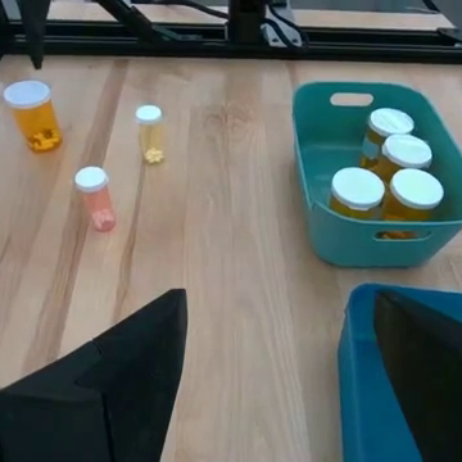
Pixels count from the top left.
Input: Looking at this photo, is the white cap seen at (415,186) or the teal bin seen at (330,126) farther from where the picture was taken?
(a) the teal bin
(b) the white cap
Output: a
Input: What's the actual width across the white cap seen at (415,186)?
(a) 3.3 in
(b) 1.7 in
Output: b
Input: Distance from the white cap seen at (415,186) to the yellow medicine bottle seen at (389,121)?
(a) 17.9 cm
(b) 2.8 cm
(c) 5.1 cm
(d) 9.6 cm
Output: d
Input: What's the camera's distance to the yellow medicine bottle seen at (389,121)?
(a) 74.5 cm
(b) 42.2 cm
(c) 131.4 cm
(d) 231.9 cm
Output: b
